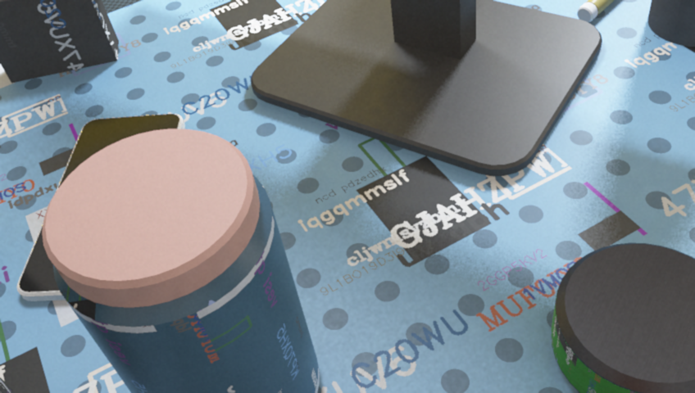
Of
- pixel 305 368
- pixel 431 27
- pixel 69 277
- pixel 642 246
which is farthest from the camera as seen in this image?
pixel 431 27

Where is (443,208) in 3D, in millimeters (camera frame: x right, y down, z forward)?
(59, 7, 447)

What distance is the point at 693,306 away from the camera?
1.119 feet

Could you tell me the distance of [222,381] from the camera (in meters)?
0.294

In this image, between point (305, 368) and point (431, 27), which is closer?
point (305, 368)

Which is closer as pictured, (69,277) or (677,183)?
(69,277)

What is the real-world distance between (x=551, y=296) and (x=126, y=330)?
23.1 centimetres

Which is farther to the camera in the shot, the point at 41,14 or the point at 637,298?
the point at 41,14

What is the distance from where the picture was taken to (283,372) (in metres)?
0.319

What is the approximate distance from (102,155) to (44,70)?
342mm

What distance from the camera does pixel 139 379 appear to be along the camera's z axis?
0.292m

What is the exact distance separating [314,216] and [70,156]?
0.185 metres

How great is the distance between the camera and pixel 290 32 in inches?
23.40

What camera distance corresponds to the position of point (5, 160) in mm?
529

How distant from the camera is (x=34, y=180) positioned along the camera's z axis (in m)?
0.511

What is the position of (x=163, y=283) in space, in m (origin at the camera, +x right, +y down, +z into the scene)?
(-0.062, 0.030, 0.249)

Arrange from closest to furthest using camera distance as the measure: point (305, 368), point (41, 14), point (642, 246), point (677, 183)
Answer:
point (305, 368) < point (642, 246) < point (677, 183) < point (41, 14)

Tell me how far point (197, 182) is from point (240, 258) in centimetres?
3.3

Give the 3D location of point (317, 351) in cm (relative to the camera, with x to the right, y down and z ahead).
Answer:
(-1.6, 8.2, 39.0)

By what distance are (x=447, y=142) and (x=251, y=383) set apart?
22.7 cm

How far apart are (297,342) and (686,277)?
188 millimetres

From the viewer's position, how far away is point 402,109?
498 mm

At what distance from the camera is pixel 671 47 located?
1.717ft
